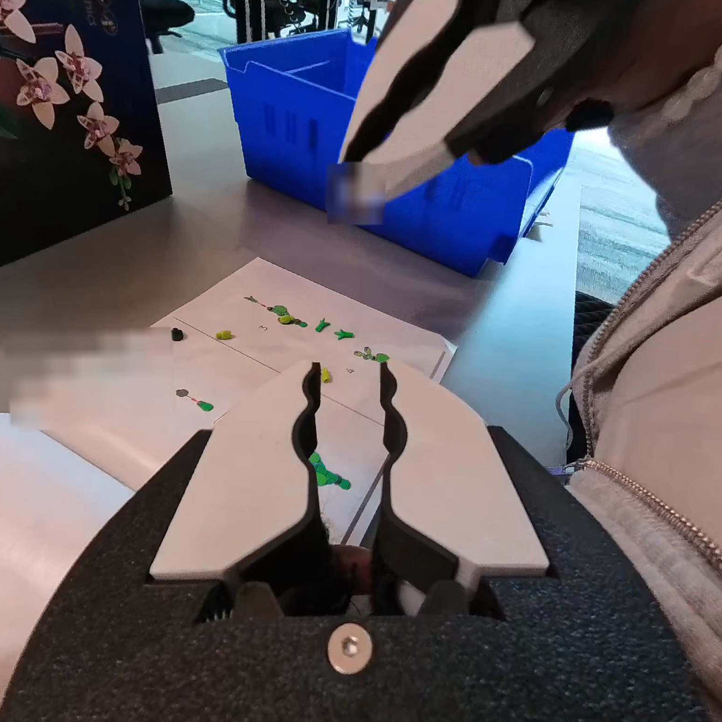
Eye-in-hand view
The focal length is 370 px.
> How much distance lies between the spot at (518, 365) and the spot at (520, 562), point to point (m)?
0.232 m
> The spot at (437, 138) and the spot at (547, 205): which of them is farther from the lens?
the spot at (547, 205)
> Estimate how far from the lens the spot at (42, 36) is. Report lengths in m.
0.226 m
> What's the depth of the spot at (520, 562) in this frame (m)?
0.062 m
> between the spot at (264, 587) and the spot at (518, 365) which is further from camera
the spot at (518, 365)
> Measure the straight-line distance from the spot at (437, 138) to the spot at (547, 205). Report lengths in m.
0.419 m
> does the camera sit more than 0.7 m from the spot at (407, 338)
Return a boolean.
false
